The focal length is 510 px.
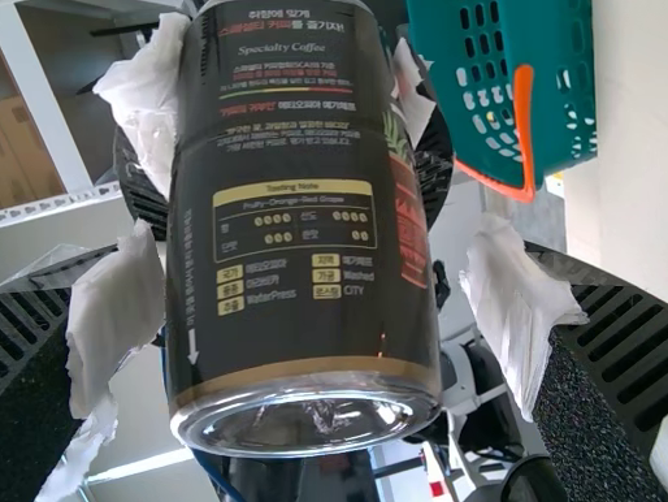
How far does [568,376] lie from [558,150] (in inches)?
16.19

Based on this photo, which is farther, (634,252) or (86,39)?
(86,39)

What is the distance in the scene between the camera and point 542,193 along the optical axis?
81.86 inches

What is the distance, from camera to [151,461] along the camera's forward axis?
9.685 ft

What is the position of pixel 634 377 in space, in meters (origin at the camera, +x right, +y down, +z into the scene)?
(0.043, 0.018, 0.072)

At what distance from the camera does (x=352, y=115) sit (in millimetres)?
107

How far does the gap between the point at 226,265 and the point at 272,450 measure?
46 millimetres

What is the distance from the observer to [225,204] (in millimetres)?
98

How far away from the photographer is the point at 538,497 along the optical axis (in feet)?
1.359

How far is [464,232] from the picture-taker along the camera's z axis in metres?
2.810

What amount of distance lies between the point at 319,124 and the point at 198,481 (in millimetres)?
3308

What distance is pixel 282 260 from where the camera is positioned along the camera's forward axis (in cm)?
9.2

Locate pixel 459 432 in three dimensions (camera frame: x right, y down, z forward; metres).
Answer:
(0.496, 0.718, 1.996)

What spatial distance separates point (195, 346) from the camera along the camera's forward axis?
0.303ft

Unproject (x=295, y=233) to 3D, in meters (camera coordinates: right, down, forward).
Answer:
(-0.007, -0.003, 0.094)

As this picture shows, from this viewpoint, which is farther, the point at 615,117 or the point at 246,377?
the point at 615,117

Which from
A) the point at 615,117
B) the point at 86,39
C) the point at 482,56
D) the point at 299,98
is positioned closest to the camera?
the point at 299,98

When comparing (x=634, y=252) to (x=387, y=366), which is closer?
(x=387, y=366)

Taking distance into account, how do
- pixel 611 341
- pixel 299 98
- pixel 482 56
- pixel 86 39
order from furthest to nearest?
pixel 86 39 → pixel 482 56 → pixel 299 98 → pixel 611 341

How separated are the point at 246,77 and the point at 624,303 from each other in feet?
0.279

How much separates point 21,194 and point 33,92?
0.215 metres

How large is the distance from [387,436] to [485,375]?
2.063m

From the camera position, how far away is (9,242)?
2.575 m
